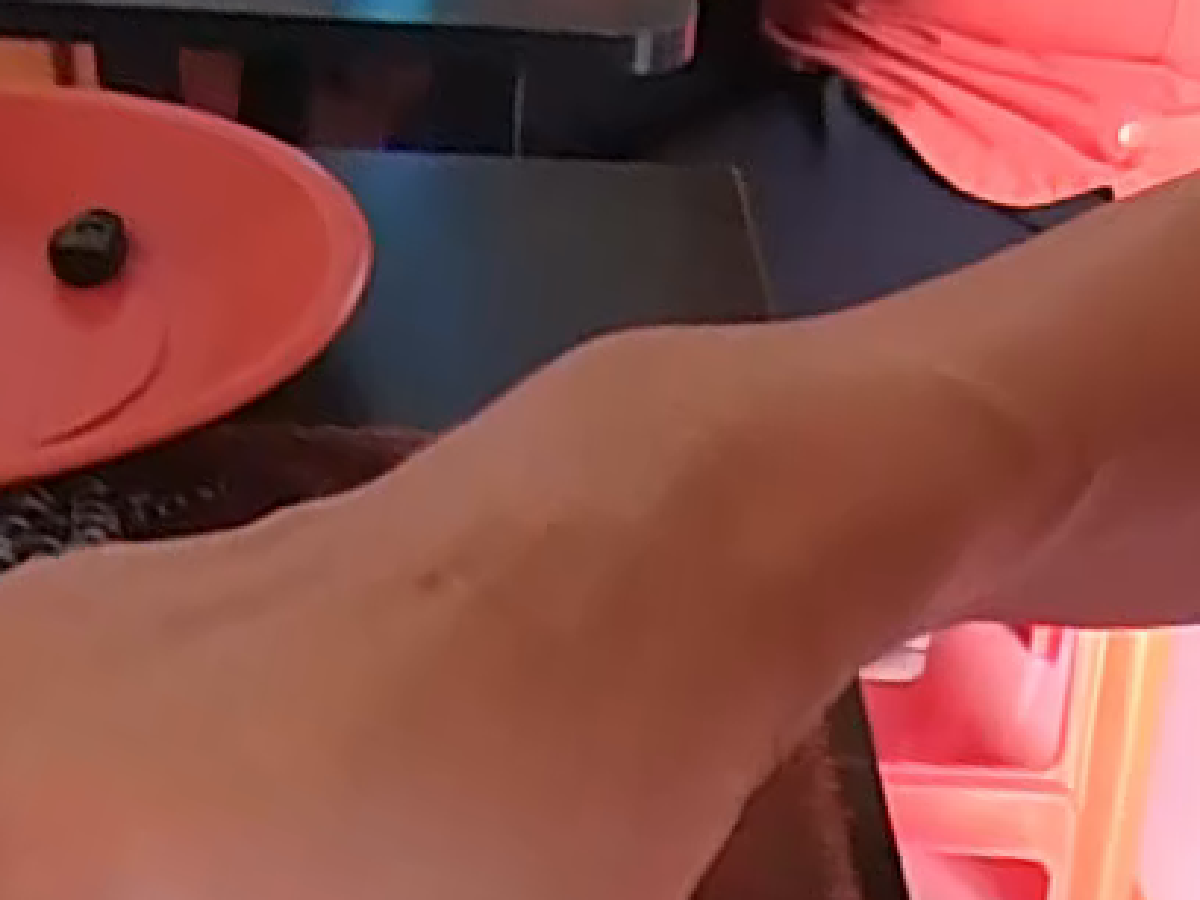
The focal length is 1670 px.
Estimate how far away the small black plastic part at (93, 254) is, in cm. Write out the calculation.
Endpoints: (47, 248), (129, 248)
Physical span ≈ 2.0 cm
Span in pixels = 129 - 47 = 82 px
Distance = focal length * physical span / span in pixels = 1670 * 2.0 / 82 = 40.7 cm
